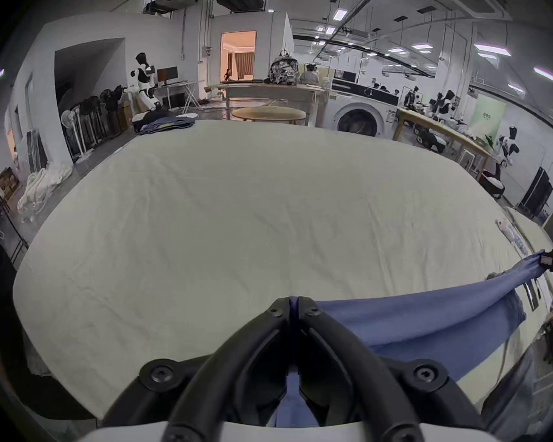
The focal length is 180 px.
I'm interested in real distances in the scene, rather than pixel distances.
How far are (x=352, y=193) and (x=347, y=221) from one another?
108 mm

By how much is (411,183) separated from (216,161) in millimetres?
640

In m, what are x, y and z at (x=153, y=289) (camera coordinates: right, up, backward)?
(-0.191, -0.104, -0.232)

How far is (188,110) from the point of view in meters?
3.784

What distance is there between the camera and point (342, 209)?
0.393 meters

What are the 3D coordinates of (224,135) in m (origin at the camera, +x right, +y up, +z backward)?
(-0.216, 0.344, -0.678)

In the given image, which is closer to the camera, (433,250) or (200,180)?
(433,250)

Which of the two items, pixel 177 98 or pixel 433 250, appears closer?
pixel 433 250

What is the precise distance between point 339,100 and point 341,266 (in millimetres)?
1370

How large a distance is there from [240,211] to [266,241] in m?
0.090

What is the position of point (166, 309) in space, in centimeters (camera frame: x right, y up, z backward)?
(-15.8, -12.5, -21.5)

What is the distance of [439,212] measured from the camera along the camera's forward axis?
40.8 cm

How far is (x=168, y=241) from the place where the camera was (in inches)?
11.61

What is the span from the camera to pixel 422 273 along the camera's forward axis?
274mm

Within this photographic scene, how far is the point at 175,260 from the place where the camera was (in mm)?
271

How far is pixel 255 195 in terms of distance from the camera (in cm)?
40.1

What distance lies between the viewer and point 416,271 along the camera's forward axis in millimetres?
278

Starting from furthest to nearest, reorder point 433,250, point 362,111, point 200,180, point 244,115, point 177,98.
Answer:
point 177,98 > point 244,115 > point 362,111 > point 200,180 > point 433,250

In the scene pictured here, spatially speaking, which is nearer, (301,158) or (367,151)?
(301,158)

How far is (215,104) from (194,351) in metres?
5.539

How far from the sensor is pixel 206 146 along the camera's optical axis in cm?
58.3

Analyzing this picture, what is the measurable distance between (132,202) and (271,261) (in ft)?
1.176

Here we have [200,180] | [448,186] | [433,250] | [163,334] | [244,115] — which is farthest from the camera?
[244,115]
